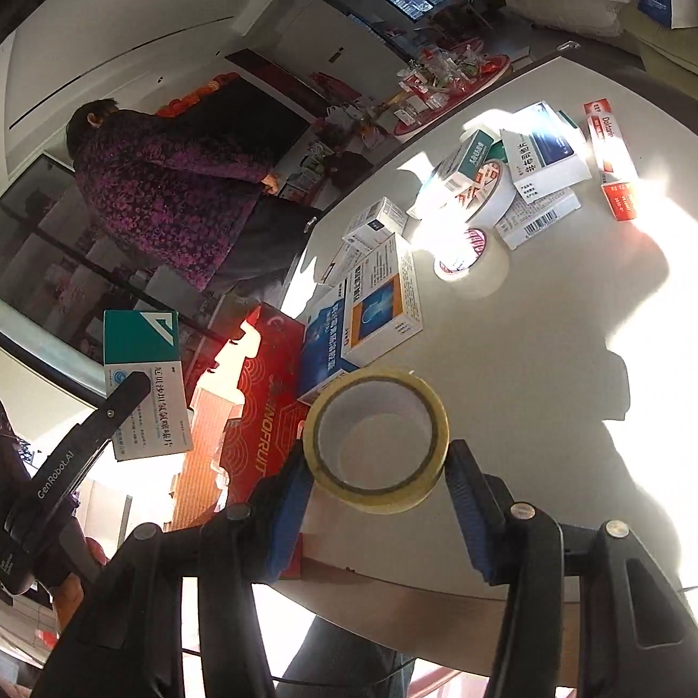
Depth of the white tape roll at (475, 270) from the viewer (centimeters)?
Close to 22.5 cm.

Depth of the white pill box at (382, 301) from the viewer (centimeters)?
Close to 28.9 cm.

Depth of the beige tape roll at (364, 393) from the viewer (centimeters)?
Close to 11.8 cm.

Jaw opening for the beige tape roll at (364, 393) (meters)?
It's about 0.047 m across.

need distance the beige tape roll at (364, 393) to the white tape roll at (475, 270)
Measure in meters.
Roughly 0.151 m.

